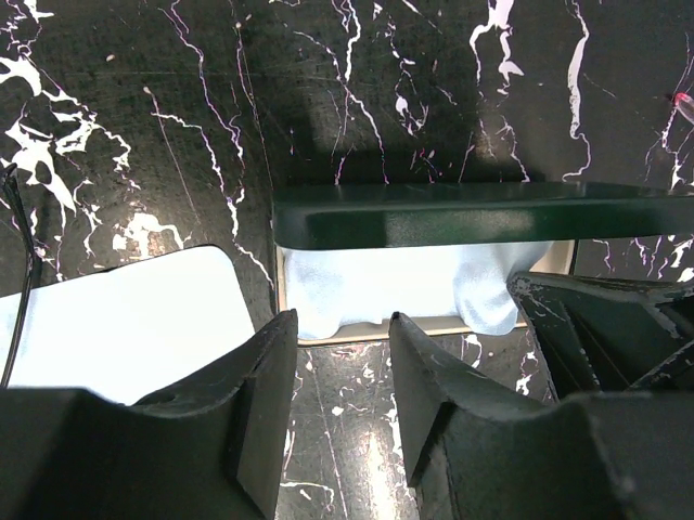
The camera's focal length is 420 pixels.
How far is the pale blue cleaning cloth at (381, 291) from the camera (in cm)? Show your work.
Physical span ≈ 11.3 cm
Opposite edges: (286, 295), (505, 288)
Apparent span = sqrt((505 - 286)^2 + (295 - 288)^2) = 219 px
Depth = focal length * physical span / apparent span = 420 * 11.3 / 219 = 21.7 cm
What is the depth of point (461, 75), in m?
0.203
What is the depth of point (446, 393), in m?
0.075
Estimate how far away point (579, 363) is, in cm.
17.6
